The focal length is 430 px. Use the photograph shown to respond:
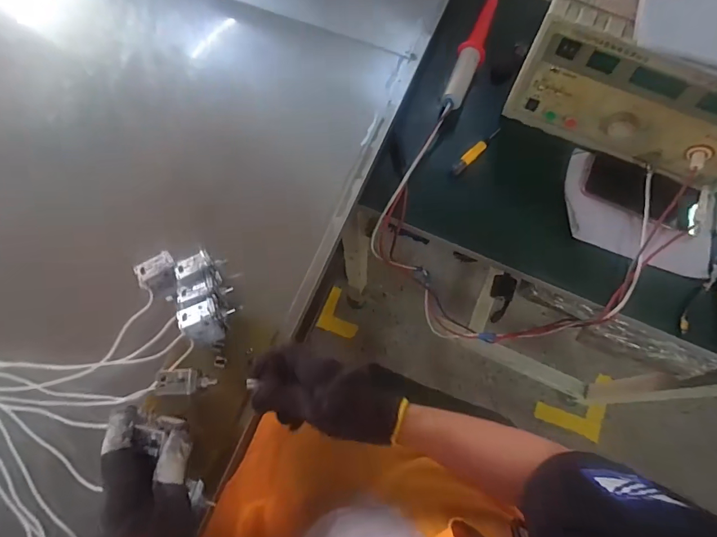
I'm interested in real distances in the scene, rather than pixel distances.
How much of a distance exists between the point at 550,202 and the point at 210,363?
19.06 inches

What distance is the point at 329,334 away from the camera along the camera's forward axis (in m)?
1.311

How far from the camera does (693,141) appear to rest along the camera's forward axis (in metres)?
0.538

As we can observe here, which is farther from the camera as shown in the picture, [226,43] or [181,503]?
[226,43]

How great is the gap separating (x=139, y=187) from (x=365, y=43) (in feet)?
1.342

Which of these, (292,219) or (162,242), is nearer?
(162,242)

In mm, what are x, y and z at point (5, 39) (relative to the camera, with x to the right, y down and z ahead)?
(-535, -349, 667)

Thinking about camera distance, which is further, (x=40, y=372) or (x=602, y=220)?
(x=602, y=220)

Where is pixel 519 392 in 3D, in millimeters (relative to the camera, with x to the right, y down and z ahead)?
(487, 372, 1267)

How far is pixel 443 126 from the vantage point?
24.40 inches

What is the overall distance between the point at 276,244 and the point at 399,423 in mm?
479

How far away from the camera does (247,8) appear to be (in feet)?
2.122

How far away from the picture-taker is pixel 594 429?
1.245 m

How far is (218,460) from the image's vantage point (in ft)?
1.492

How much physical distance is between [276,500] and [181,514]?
10.85 inches

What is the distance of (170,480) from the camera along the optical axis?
375mm

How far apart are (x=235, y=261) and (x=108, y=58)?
35.2 centimetres

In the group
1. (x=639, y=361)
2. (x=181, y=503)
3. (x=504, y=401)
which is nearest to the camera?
(x=181, y=503)

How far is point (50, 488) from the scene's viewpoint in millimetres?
448

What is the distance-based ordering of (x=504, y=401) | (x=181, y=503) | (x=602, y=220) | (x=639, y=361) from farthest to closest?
(x=504, y=401)
(x=639, y=361)
(x=602, y=220)
(x=181, y=503)

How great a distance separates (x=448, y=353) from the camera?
4.160 ft

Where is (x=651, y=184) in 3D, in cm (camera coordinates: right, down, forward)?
(40.3, -11.5, 56.7)

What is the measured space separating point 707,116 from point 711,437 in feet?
3.566
